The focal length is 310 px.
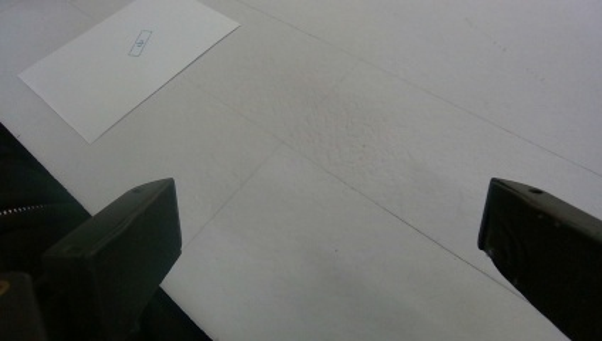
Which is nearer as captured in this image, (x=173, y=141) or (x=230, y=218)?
(x=230, y=218)

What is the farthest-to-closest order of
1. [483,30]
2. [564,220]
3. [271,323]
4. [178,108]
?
1. [483,30]
2. [178,108]
3. [271,323]
4. [564,220]

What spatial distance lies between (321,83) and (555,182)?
0.157 metres

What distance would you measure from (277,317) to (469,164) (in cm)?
14.1

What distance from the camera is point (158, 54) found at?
0.246 m

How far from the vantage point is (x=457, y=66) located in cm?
22.4

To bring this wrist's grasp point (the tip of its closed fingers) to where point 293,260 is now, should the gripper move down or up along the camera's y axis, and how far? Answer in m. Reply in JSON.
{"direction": "down", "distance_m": 0.042}

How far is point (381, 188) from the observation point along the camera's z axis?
0.182 metres

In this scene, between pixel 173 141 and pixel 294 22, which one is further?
pixel 294 22

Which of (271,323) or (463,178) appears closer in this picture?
(271,323)

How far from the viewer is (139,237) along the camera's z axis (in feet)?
0.225

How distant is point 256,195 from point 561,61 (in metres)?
0.236

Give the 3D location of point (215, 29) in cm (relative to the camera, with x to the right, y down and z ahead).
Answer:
(-7.1, -11.8, 25.7)

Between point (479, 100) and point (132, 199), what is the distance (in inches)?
8.56

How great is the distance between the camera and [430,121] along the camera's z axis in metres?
0.202

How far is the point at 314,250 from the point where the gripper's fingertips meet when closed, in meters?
0.066

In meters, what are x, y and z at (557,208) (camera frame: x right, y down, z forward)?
(0.059, 0.009, 0.070)

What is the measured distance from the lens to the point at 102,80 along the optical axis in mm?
235

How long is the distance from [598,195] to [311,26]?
0.221m

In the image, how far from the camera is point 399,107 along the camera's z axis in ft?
0.686

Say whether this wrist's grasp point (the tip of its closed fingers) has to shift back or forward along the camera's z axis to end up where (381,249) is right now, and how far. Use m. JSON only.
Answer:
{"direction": "forward", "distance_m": 0.053}

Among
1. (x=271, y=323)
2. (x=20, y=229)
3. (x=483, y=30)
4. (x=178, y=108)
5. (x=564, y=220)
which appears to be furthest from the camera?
(x=483, y=30)

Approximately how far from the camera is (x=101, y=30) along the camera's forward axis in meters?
0.264

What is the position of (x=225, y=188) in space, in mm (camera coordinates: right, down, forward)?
(-46, 11, 187)

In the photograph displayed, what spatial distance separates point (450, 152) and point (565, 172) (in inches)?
2.57

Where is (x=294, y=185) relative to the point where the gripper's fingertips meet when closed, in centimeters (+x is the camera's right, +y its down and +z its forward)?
(-1.2, 0.3, 7.3)

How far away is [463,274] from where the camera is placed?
15.7 centimetres
